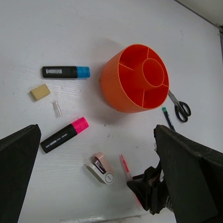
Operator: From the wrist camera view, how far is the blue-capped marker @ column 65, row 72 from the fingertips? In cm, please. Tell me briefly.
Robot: The blue-capped marker @ column 65, row 72 is located 28.4 cm from the end effector's fingertips.
